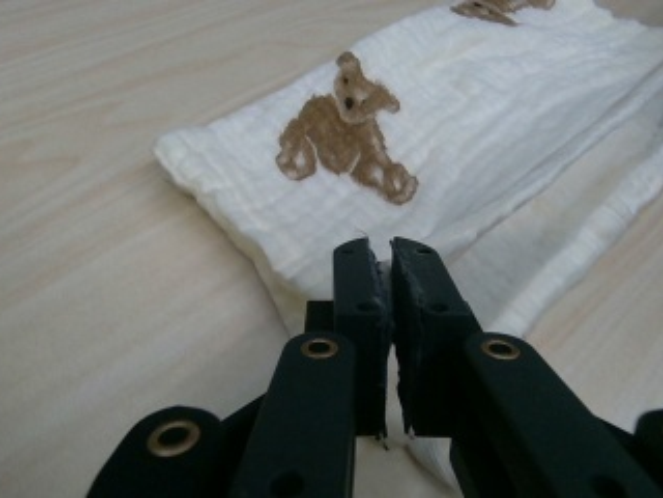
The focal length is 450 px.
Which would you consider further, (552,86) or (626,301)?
(552,86)

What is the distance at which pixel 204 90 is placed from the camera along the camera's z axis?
0.213m

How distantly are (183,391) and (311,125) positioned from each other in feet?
0.389

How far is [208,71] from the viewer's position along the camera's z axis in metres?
0.222

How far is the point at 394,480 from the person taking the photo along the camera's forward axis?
112 millimetres

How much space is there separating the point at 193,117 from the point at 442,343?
6.54 inches

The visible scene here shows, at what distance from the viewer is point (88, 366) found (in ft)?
0.449

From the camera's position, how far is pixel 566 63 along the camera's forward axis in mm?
245

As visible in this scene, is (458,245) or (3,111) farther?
(3,111)

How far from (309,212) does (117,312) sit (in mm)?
74

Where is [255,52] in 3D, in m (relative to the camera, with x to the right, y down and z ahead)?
(-0.039, -0.101, 0.233)

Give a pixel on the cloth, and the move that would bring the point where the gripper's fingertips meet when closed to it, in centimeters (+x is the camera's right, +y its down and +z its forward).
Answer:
(483, 125), offset (6.0, -6.6, 9.7)

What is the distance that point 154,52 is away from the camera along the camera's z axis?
22.7cm

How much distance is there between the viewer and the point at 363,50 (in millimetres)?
223

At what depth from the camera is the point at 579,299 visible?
16.3cm

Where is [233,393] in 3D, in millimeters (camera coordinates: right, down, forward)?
(-29, 43, 135)

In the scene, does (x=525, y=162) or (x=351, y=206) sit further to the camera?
(x=525, y=162)

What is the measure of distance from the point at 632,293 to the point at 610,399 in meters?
0.046
